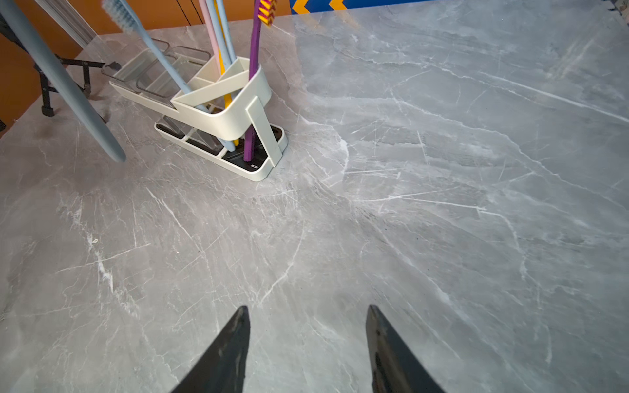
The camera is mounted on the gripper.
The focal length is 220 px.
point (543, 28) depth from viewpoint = 34.3 centimetres.
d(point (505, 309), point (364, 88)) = 30.7 centimetres.
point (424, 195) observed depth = 25.7 centimetres.
